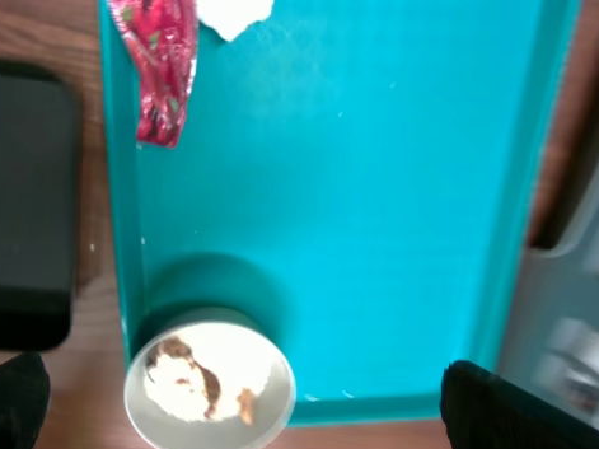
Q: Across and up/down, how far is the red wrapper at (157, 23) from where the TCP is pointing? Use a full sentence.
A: Depth aside, aligning with the red wrapper at (157, 23) needs a move of 51 mm left and 75 mm up.
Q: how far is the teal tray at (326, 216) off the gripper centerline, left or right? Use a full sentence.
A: The lateral offset of the teal tray at (326, 216) from the gripper fingertips is 60 mm right.
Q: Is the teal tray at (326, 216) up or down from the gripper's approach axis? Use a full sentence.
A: In gripper coordinates, pointing straight at the teal tray at (326, 216) requires the gripper to move down.
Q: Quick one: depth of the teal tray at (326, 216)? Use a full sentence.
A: The teal tray at (326, 216) sits 310 mm from the camera.
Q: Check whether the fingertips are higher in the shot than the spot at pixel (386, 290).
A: No.
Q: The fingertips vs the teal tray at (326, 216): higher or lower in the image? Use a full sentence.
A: In the image, the fingertips appear lower than the teal tray at (326, 216).
